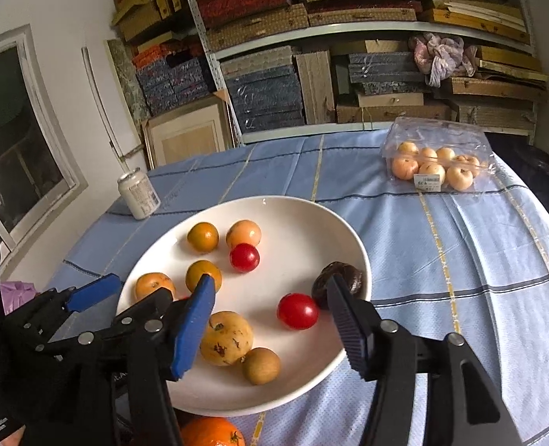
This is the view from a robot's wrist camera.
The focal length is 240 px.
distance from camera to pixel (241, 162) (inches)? 19.7
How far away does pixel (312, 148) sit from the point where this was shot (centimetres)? 45.8
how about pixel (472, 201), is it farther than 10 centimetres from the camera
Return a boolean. True
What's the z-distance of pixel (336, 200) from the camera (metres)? 0.323
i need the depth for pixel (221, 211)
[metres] 0.312
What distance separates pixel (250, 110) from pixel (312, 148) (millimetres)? 934
